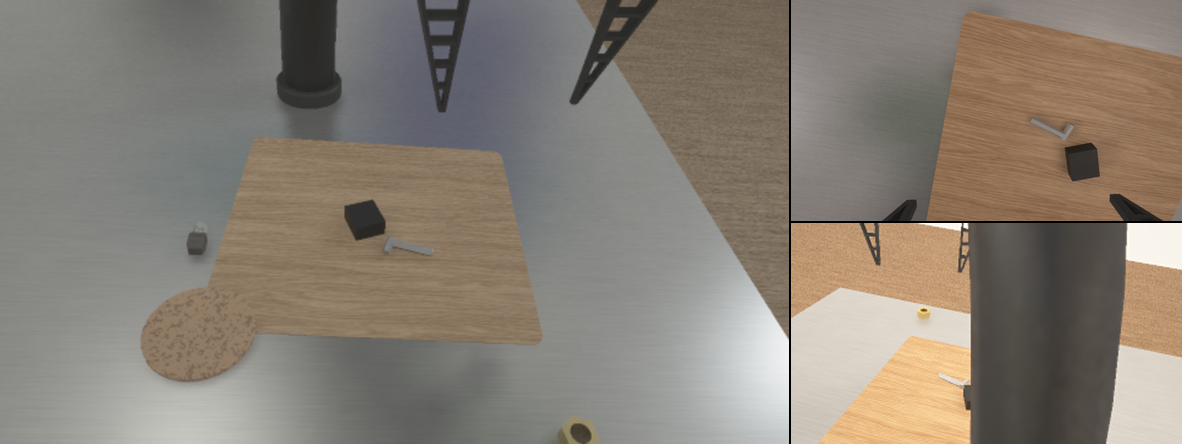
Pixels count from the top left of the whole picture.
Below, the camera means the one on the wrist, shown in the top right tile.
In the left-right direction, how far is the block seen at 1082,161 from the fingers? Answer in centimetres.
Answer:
right by 9.4
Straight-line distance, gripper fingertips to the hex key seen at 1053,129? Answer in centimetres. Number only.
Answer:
18.7
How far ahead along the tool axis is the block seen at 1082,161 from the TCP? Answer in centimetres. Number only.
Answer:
16.7
